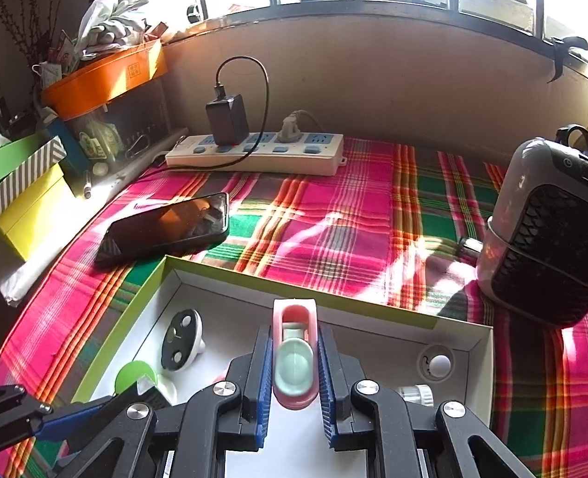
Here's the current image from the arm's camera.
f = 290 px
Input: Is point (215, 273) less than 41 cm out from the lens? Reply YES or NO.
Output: YES
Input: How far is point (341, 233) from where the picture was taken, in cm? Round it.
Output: 26 cm
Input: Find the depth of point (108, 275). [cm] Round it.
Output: 25 cm
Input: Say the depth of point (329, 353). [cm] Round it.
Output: 9 cm
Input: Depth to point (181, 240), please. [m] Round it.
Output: 0.26 m
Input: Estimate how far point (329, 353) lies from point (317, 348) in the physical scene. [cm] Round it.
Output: 1 cm
